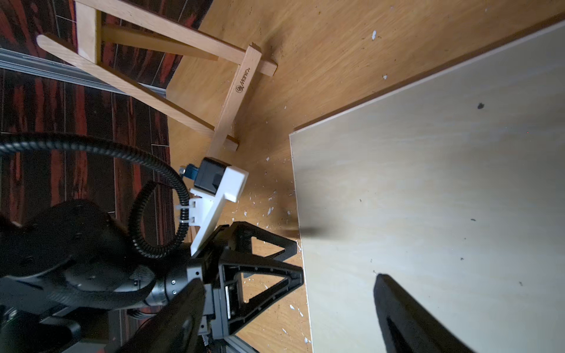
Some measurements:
How much should the hand move in the plane at right angles to the fingers to point right at the back easel near (193, 43)? [millimetres] Tell me briefly. 129 mm left and 119 mm up, then it's aligned.
How far ahead of the fingertips, in the direction they point, is the back easel near (193, 43)? [millimetres] Tell me briefly. About 259 mm.
